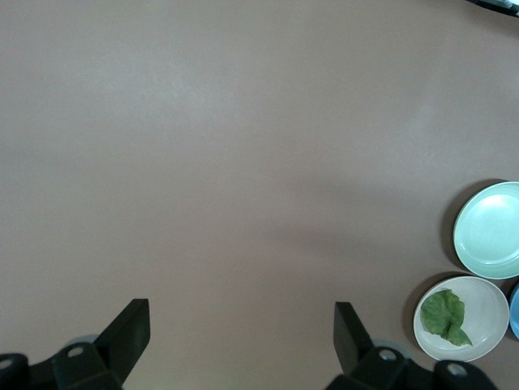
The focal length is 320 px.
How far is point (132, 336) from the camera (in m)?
0.131
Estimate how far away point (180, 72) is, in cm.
56.8
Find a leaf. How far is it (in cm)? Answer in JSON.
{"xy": [442, 312], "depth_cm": 64.9}
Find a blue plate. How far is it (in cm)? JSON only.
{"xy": [487, 223], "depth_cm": 62.2}
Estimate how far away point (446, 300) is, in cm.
64.3
